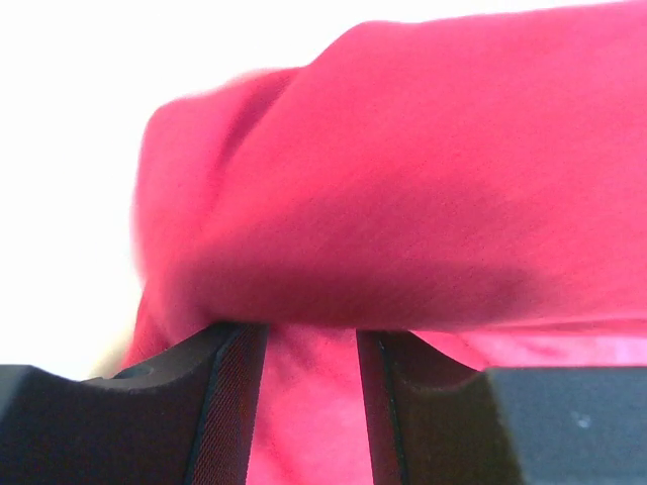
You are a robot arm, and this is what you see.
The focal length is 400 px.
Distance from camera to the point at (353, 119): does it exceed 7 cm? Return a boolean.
true
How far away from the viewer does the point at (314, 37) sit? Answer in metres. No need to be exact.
It's 0.14 m away.
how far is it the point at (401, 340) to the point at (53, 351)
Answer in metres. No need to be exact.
Approximately 0.12 m.
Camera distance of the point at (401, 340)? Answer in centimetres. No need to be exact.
It's about 9 cm away.
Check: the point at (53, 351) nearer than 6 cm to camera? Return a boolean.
false
